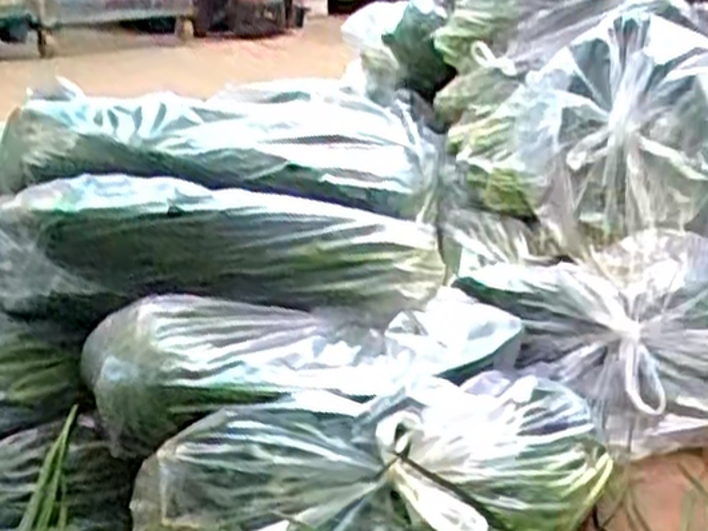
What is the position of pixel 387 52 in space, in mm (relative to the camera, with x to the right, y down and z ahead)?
(56, -360, 1581)

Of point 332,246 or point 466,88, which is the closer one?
point 332,246

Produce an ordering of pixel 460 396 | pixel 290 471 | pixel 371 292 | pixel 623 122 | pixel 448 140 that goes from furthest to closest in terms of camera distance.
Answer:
pixel 448 140, pixel 623 122, pixel 371 292, pixel 460 396, pixel 290 471

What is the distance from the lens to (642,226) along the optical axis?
3.697 ft

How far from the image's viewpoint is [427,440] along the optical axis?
80.4cm

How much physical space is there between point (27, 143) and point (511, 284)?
1.779 ft

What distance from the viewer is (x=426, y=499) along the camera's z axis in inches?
29.60

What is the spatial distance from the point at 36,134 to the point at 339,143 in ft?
1.021

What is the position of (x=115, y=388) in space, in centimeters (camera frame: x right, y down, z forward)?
(-19.9, 10.3, 78.9)

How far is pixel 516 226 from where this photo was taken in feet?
4.029

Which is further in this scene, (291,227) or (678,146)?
(678,146)

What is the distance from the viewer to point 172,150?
37.05 inches

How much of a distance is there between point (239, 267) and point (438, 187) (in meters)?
0.458

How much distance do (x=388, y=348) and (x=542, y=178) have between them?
1.419 feet

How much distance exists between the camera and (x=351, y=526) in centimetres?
75.7

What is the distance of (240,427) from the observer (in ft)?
2.487

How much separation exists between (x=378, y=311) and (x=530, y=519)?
249 millimetres

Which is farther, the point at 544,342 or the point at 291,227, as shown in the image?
the point at 544,342

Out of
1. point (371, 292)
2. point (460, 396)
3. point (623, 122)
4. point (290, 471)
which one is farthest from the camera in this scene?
point (623, 122)

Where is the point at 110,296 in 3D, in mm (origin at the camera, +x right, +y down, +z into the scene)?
(-231, 30, 895)

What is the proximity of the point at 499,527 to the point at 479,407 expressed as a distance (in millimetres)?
109

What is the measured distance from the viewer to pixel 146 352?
31.28 inches

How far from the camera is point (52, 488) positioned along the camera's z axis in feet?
2.722
